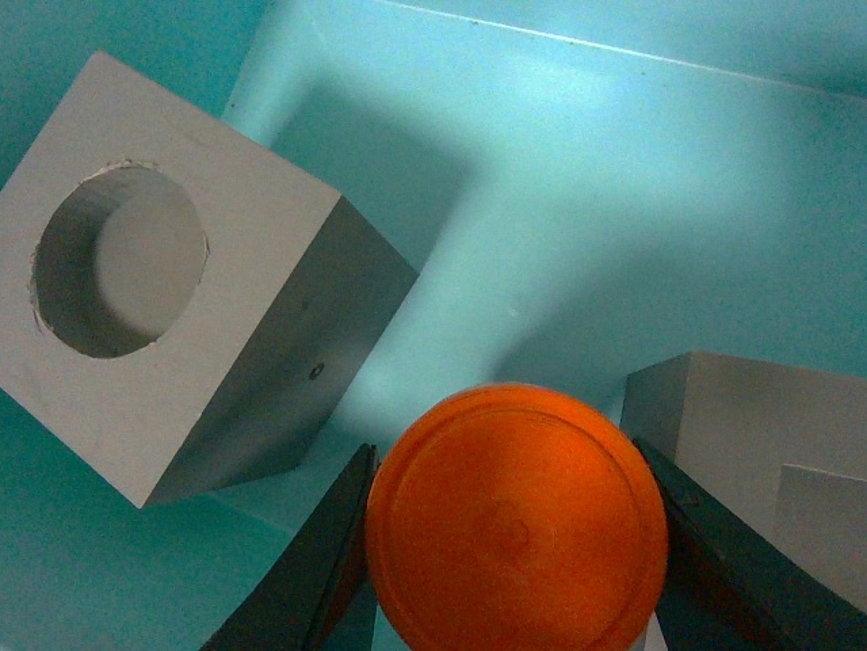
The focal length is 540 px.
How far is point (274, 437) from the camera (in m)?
0.172
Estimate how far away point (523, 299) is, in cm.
20.2
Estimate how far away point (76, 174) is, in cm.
14.8
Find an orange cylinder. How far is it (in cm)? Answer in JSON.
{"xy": [515, 530], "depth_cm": 8.2}
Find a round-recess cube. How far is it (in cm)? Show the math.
Pixel: (176, 339)
Endpoints: (69, 447), (266, 151)
Size in pixels = √((266 − 69)² + (447 − 151)²) = 356 px
Actual size ≈ 9.0 cm
Distance from the camera = focal length × actual size / size in pixels = 540 × 9.0 / 356 = 13.7 cm
